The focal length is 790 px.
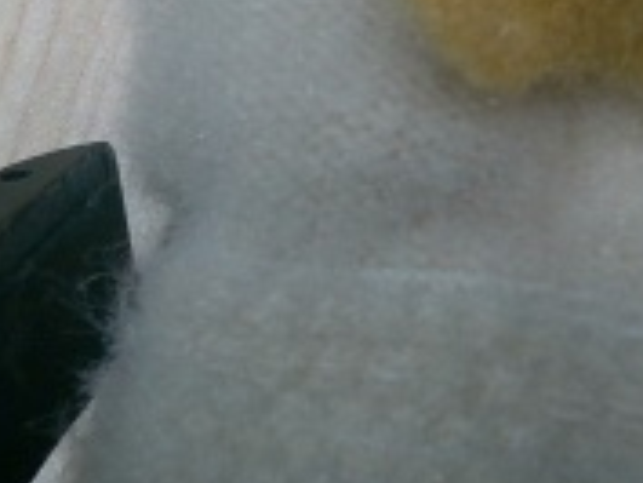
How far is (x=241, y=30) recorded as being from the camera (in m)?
0.064

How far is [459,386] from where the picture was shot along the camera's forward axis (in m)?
0.048

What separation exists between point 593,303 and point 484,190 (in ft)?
0.034

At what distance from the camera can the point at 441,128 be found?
5.3 centimetres

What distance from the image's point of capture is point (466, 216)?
0.170 feet

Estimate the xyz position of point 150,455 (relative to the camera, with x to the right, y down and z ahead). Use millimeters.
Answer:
(-11, 14, 55)

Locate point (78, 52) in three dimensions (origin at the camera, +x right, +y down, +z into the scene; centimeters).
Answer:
(-3.1, -2.5, 10.9)

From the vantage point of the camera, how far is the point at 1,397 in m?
0.069

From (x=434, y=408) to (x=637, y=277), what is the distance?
1.6 centimetres

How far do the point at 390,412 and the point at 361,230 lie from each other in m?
0.012

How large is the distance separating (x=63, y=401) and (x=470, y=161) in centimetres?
4.5

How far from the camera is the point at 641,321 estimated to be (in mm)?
48

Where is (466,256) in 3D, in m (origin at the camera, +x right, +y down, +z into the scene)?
(0.010, 0.001, 0.051)

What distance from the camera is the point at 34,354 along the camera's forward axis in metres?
0.073

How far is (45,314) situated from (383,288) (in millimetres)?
36

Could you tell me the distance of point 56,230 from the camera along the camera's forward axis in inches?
3.01

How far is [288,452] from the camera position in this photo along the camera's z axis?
0.050m

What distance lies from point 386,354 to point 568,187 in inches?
0.72
